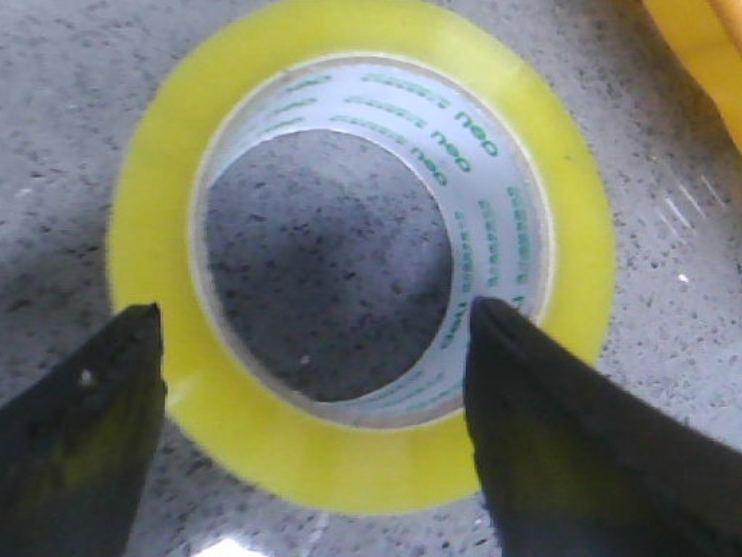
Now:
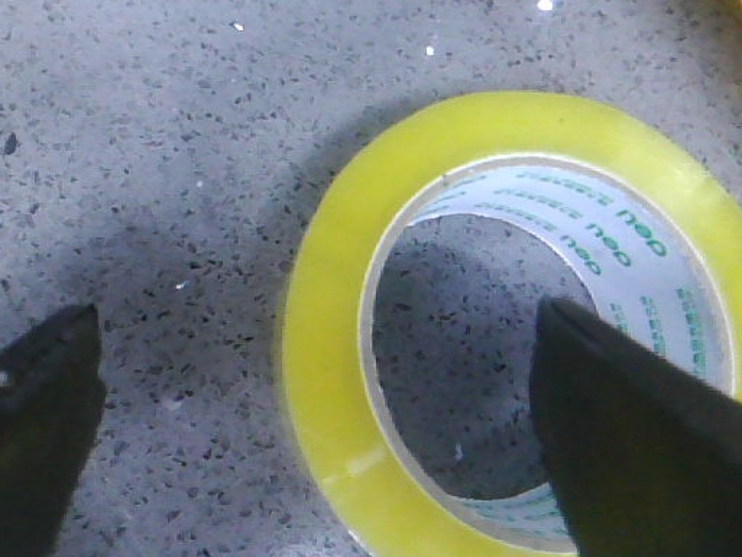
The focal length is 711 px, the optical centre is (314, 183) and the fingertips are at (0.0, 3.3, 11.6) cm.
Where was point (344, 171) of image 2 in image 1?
[183, 63]
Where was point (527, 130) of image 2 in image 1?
[368, 30]
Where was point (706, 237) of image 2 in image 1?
[532, 135]
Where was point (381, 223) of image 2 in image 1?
[218, 115]
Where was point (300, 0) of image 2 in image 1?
out of view
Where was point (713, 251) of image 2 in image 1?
[538, 147]
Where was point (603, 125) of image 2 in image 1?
[441, 27]
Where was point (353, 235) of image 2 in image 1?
[193, 126]
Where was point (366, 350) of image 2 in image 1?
[197, 240]
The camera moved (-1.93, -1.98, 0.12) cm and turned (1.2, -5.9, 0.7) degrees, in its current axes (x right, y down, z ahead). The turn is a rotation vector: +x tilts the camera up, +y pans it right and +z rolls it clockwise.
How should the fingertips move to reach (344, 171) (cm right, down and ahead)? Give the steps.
Same point in image 1: (183, 63)
Lens distortion: small
Corrected for the turn = (183, 63) rotated by (-1.2, 5.9, -0.7) degrees = (257, 81)
Shift in y = 81 - 171 = -90 px
Pixels from centre = 81 - 183 = -102 px
Depth = (focal length · move down - pixels from centre · move ahead) / shift = (711 · (-1.98) - (-102) · 0.12) / (-90) = (-1407.78 - (-12.24)) / (-90) = -1395.54 / (-90) = 15.5 cm
Right of the camera = (x - centre x) · depth / focal length = (344 - 314) · 15.5 / 711 = 0.7 cm
Down from the camera = (y - centre y) · depth / focal length = (171 - 183) · 15.5 / 711 = -0.3 cm
From the fingertips = (right, down, depth) - fingertips = (0.7, -0.3, 15.5) - (0.0, 3.3, 11.6) = (0.7, -3.6, 3.9) cm
Would closing now pinch that exact spot? no
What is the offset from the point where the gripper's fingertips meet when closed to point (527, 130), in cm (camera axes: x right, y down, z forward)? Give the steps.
Same point in image 1: (368, 30)
Lens distortion: small
Corrected for the turn = (368, 30) rotated by (-1.2, 5.9, -0.7) degrees = (440, 43)
Shift in x = 440 - 527 = -87 px
Pixels from centre = 440 - 314 = 126 px
Depth = (focal length · move right - pixels from centre · move ahead) / shift = (711 · (-1.93) - 126 · 0.12) / (-87) = (-1372.23 - 15.12) / (-87) = -1387.35 / (-87) = 15.9 cm
Right of the camera = (x - centre x) · depth / focal length = (527 - 314) · 15.9 / 711 = 4.8 cm
Down from the camera = (y - centre y) · depth / focal length = (130 - 183) · 15.9 / 711 = -1.2 cm
From the fingertips = (right, down, depth) - fingertips = (4.8, -1.2, 15.9) - (0.0, 3.3, 11.6) = (4.8, -4.5, 4.3) cm
Would closing now pinch that exact spot? no
